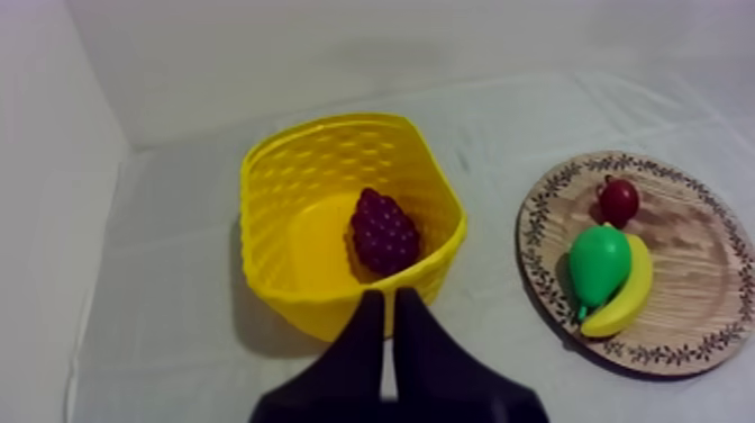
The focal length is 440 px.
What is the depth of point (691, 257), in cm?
41.9
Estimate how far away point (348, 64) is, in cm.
65.9
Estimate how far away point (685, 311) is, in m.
0.372
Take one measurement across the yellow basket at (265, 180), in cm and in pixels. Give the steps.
Real size ≈ 19.4 cm
Opposite edges: (243, 259), (448, 182)
Size in the image = sqrt((448 - 243)^2 + (259 - 182)^2) = 219 px
